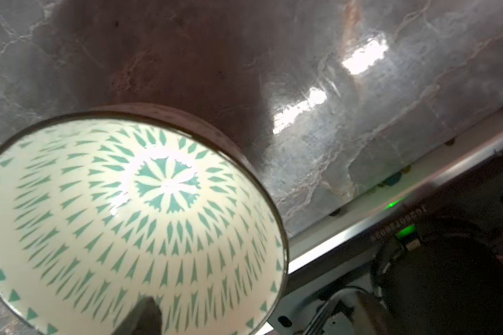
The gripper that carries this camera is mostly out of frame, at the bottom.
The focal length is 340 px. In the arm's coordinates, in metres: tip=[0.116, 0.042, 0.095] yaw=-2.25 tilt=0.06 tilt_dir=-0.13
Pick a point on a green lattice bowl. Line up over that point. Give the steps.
Green lattice bowl: pixel (119, 211)
Where the gripper would land: (258, 216)
Gap right in the image ≈ -0.072 m
Gap up in the image ≈ -0.025 m
Image right, in the arm's axes = (cos(yaw), sin(yaw)) = (cos(-2.25), sin(-2.25)) = (-0.628, -0.778)
Image up, in the arm's axes = (-sin(yaw), cos(yaw)) = (0.778, -0.628)
Move = gap right * image right + gap up * image up = -0.072 * (-0.628, -0.778) + (-0.025) * (0.778, -0.628) = (0.026, 0.072) m
New position = tip + move = (0.116, 0.042) + (0.026, 0.072) = (0.142, 0.114) m
Length of the move = sqrt(0.026^2 + 0.072^2) = 0.077 m
Lined up to begin with (within 0.02 m)? 0.077 >= 0.02, so no
